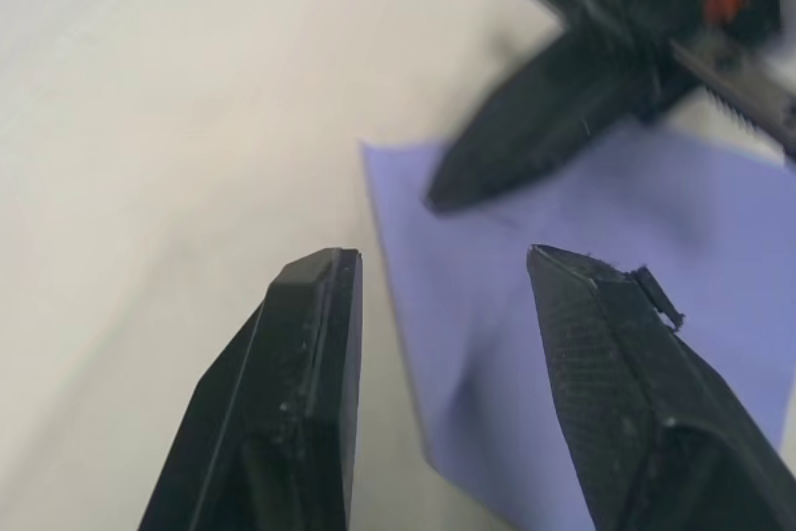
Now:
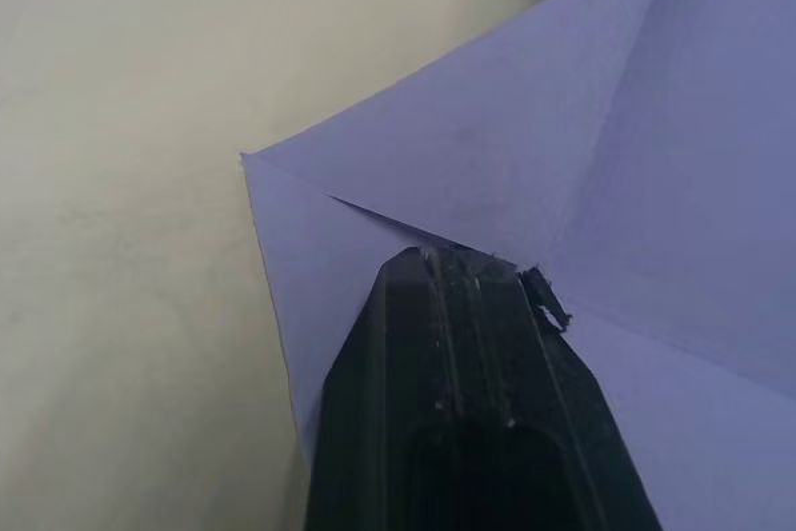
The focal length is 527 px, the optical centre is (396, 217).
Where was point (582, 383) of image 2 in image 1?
on the gripper
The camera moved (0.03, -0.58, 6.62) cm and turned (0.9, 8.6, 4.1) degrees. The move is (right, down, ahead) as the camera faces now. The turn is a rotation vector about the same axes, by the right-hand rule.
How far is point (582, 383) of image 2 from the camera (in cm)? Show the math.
Match in image 1: it moves with the camera, so can't triangulate
Depth by eye ≈ 6.4 cm
